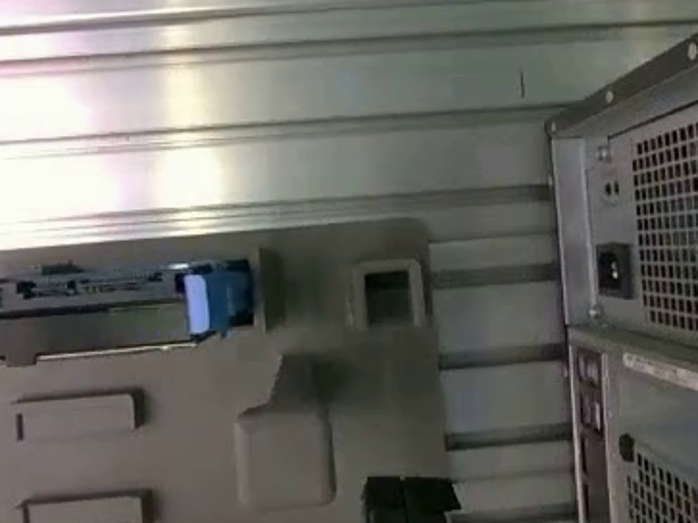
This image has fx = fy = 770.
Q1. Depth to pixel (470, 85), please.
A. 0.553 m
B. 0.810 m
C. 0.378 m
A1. C. 0.378 m

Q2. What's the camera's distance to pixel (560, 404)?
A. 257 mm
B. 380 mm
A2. B. 380 mm

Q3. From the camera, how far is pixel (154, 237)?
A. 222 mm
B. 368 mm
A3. B. 368 mm

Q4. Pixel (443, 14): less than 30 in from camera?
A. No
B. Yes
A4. B. Yes

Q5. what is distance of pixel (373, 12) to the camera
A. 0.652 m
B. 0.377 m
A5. B. 0.377 m

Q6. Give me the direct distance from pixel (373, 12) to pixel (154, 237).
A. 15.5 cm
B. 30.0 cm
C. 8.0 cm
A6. A. 15.5 cm

